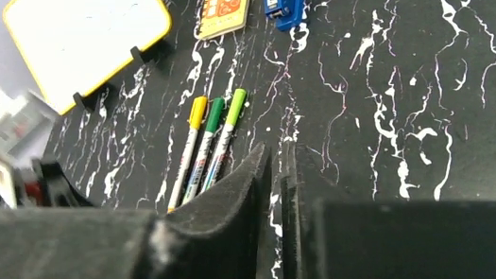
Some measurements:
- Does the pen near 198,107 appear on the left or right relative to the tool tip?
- That's left.
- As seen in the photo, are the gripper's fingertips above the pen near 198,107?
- No.
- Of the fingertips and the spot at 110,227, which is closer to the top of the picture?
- The fingertips are closer to the top edge than the spot at 110,227.
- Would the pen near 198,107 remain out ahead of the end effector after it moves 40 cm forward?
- No
